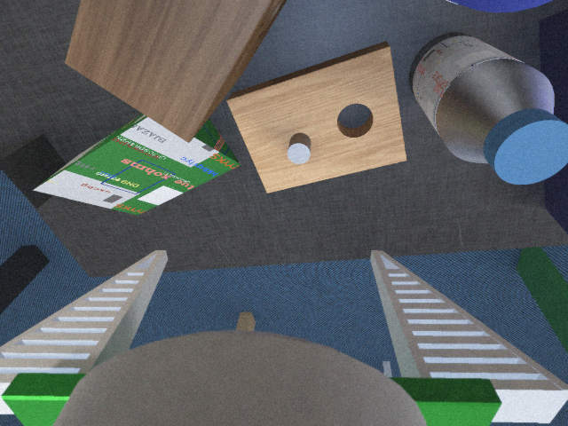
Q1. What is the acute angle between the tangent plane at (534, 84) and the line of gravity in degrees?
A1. 26°

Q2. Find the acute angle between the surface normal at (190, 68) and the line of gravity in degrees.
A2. 0°

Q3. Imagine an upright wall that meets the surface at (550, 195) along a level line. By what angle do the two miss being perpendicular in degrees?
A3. 90°

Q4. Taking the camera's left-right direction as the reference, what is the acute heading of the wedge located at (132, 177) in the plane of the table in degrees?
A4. 30°

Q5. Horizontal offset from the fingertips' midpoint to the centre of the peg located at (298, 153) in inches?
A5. 1 inch

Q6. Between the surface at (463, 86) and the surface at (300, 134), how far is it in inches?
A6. 5 inches

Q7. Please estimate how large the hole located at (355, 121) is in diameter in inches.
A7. 1 inch

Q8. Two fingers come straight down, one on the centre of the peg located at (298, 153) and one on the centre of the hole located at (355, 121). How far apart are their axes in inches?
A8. 2 inches

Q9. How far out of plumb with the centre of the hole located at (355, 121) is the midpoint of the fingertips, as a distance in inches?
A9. 2 inches

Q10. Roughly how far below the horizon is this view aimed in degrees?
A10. 52°

